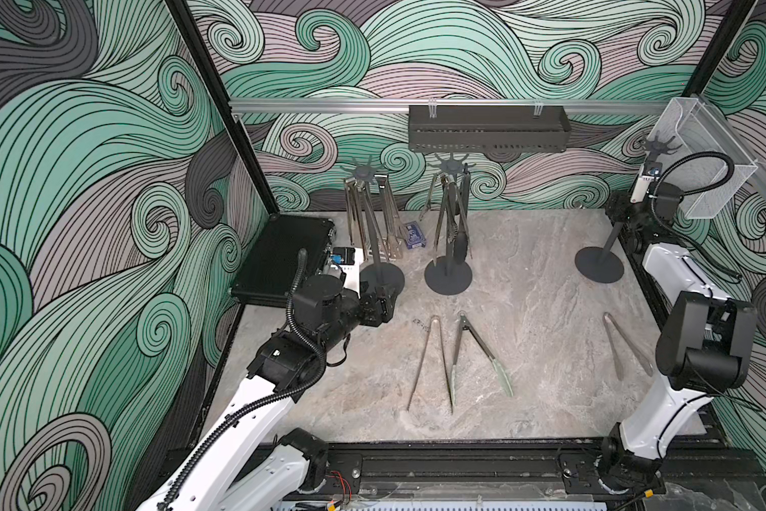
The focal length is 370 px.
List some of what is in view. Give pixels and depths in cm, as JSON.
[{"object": "steel tongs", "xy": [355, 186], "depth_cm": 73.2}, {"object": "green tipped tongs", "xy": [463, 322], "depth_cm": 96.1}, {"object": "blue card box", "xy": [414, 236], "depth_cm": 114.7}, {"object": "aluminium rail", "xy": [237, 106], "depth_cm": 96.5}]
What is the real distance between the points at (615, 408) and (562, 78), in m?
0.806
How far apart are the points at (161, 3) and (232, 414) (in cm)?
84.2
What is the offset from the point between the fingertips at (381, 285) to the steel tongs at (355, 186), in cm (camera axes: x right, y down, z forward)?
-5.2, -19.7, -0.9
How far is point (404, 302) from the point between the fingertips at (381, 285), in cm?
28.8
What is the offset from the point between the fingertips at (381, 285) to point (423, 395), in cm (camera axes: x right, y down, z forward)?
8.1, 27.1, 11.7
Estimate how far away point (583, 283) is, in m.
1.058
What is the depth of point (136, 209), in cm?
70.2
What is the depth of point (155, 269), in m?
0.754
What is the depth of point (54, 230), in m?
0.547
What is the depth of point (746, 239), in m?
0.801
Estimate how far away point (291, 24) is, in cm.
83.3
